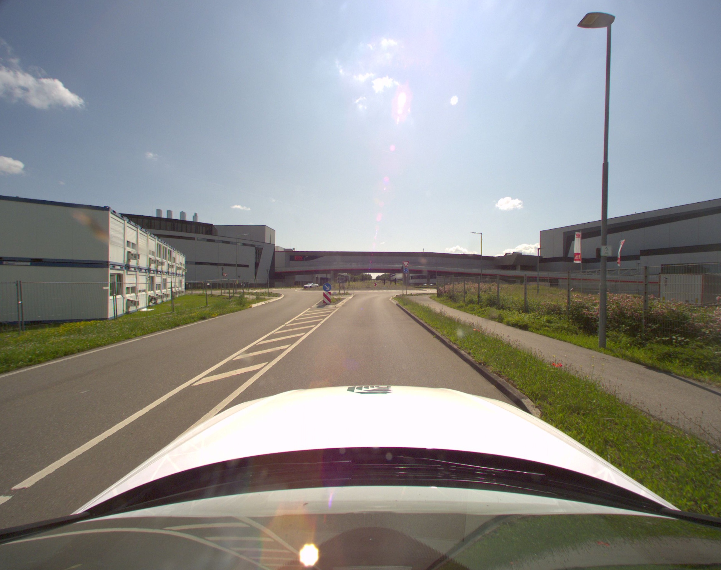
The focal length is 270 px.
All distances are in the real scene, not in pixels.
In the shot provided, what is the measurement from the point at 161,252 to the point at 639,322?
101ft

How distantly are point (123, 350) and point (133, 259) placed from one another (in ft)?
42.9

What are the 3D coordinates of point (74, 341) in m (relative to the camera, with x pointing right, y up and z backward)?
(-7.20, -1.41, -6.69)

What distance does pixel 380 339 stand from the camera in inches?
284

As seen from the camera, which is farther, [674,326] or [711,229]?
[711,229]

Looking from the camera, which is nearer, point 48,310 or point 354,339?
point 354,339

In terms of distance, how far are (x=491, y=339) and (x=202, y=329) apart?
903 cm

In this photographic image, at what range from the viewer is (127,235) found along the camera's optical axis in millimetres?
16010

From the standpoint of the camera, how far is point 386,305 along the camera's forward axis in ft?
58.6

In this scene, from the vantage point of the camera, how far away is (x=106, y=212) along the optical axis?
13.3 m

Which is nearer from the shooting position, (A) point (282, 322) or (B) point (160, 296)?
(A) point (282, 322)

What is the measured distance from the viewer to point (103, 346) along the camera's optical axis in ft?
22.4

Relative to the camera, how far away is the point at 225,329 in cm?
924

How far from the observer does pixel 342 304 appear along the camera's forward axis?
18728 millimetres

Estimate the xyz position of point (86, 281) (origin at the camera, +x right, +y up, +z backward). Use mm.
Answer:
(-13498, 102, -13036)

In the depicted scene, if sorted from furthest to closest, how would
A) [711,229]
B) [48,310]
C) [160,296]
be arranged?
[711,229], [160,296], [48,310]

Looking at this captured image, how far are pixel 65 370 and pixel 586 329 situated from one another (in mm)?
12766

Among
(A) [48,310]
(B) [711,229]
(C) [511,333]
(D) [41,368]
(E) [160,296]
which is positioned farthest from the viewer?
(B) [711,229]

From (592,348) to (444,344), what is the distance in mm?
3675

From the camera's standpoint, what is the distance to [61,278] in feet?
41.4

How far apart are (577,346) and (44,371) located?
11218 mm

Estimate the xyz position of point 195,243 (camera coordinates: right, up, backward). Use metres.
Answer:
(-43.00, 9.85, -68.44)

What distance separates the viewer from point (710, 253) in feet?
217
